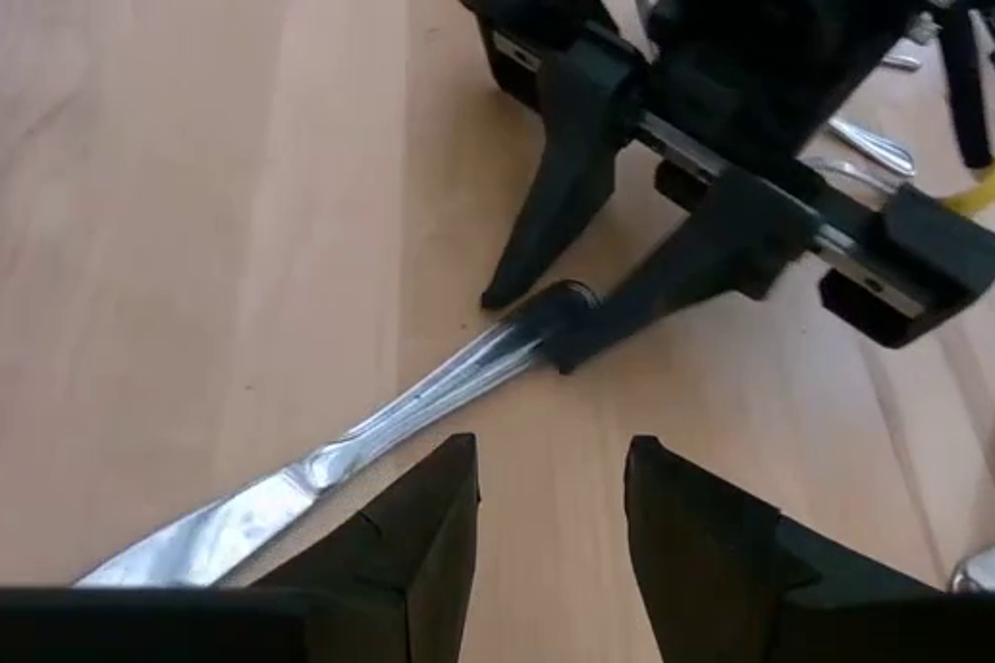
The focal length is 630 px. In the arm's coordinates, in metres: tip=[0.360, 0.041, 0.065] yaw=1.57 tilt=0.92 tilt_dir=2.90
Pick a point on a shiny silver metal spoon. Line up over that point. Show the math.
Shiny silver metal spoon: at (988, 571)
Where the gripper would land: (467, 549)
Offset right in the image ≈ 0.184 m
Offset up in the image ≈ 0.004 m
Image right, in the arm's axes = (cos(yaw), sin(yaw)) = (cos(1.57), sin(1.57)) = (0.001, 1.000)
Image up, in the arm's axes = (-sin(yaw), cos(yaw)) = (-1.000, 0.001)
Move = offset right · image right + offset up · image up = 0.184 · (0.001, 1.000) + 0.004 · (-1.000, 0.001) = (-0.004, 0.184) m
Goal = tip + move = (0.360, 0.041) + (-0.004, 0.184) = (0.356, 0.225) m
Length of the move = √((-0.004)² + 0.184²) = 0.184 m
Lined up before moving (within 0.02 m)? 0.184 ≥ 0.02, so no
